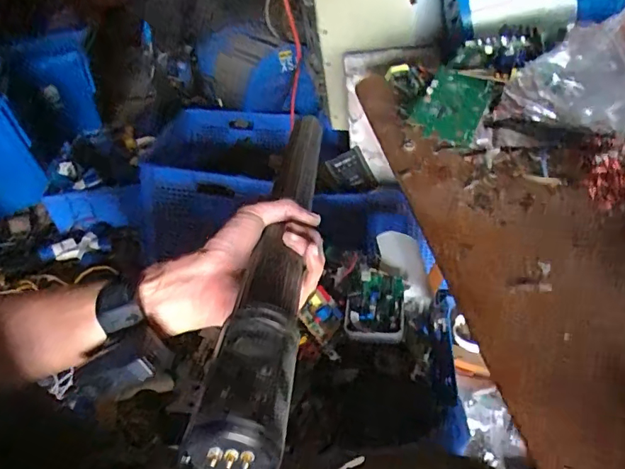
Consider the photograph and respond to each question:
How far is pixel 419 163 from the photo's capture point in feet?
2.181

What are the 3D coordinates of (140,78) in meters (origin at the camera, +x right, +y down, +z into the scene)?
(-0.800, -0.724, 2.281)

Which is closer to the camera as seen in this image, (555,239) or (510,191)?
(555,239)

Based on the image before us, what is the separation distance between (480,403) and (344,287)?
534 mm

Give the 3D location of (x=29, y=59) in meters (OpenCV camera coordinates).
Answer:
(-1.331, -0.821, 2.304)

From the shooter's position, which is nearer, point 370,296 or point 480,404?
point 370,296

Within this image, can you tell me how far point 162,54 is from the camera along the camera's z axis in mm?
2132

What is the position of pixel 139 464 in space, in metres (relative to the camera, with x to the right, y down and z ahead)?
(-0.160, 0.213, 0.453)

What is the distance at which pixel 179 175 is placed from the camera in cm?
137.8

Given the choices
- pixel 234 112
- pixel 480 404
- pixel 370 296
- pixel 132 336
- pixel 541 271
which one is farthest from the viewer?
pixel 234 112

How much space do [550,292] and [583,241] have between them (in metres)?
0.074

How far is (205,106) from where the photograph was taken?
6.715 feet

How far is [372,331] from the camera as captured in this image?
2.425 ft

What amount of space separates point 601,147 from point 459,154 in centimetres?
16.5

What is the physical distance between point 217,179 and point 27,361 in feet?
3.264

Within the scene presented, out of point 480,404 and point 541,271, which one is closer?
point 541,271

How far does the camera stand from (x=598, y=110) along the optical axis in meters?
0.557

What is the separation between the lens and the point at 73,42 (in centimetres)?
236.1

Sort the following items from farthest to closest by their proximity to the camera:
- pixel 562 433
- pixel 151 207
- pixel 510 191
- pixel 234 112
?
pixel 234 112
pixel 151 207
pixel 510 191
pixel 562 433

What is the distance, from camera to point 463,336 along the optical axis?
1.291 metres

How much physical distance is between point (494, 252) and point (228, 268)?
264 millimetres

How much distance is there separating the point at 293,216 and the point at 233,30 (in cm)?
186.8

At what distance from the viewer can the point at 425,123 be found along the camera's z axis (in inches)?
25.93
